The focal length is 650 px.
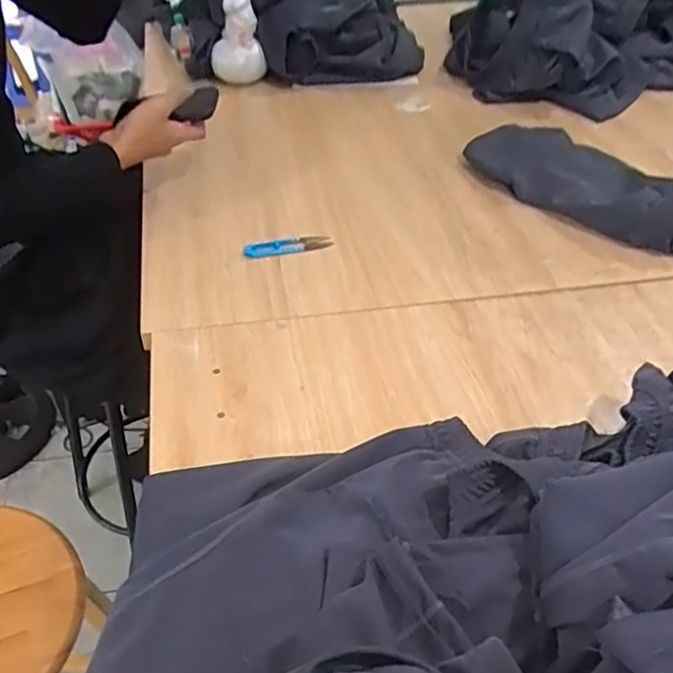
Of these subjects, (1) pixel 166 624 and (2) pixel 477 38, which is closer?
(1) pixel 166 624

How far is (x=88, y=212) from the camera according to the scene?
3.525ft

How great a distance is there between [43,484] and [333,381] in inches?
43.78

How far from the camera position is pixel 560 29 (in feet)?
3.903

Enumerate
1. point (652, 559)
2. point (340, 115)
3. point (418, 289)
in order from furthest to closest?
point (340, 115) > point (418, 289) > point (652, 559)

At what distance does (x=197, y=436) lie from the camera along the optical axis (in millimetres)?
632

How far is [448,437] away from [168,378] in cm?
31.1

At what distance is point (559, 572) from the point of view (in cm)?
40.6

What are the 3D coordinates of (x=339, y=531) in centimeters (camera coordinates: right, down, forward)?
(0.2, 16.2, 52.4)

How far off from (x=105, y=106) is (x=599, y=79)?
1098 millimetres

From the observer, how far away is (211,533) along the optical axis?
0.513 m

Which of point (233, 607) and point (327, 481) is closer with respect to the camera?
point (233, 607)

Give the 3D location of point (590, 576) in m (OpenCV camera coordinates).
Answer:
(0.155, 0.147, 0.392)

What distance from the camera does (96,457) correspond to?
1521 millimetres

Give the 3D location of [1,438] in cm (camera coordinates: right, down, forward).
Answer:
(-83.7, 25.6, 156.1)

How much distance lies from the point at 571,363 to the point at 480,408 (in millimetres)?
126

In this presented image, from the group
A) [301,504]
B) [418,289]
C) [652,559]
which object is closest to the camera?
[652,559]

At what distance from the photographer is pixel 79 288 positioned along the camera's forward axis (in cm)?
91.1

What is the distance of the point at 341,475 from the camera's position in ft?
1.876

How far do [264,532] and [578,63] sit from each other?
3.383 feet

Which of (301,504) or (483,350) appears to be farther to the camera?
(483,350)

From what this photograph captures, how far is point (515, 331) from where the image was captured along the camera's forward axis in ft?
2.499

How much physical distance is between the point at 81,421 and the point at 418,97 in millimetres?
1084
